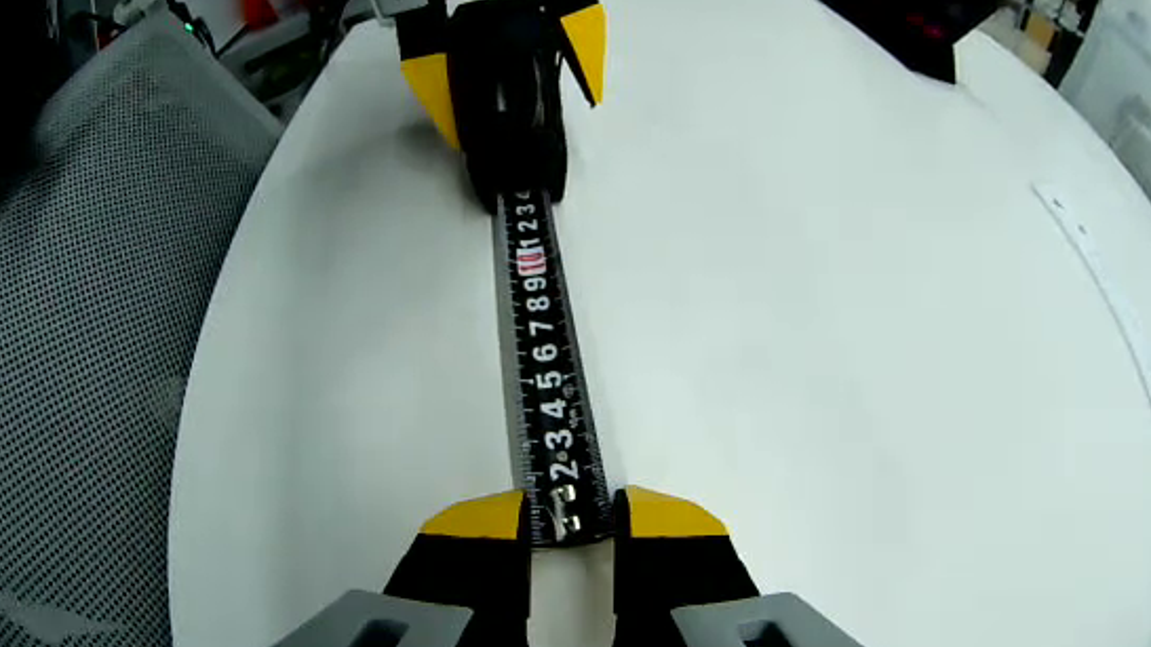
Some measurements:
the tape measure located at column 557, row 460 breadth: 24 mm
